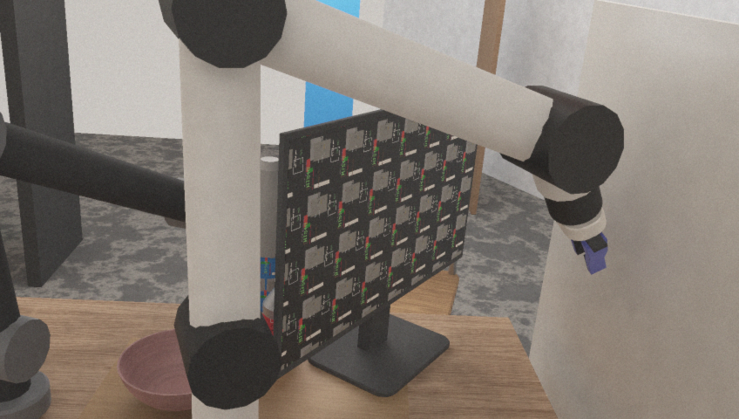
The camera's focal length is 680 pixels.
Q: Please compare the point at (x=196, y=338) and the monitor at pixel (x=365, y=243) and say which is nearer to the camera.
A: The point at (x=196, y=338)
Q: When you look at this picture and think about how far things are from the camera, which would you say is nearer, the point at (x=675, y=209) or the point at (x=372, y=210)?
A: The point at (x=675, y=209)
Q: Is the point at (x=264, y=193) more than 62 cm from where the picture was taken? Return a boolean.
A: True
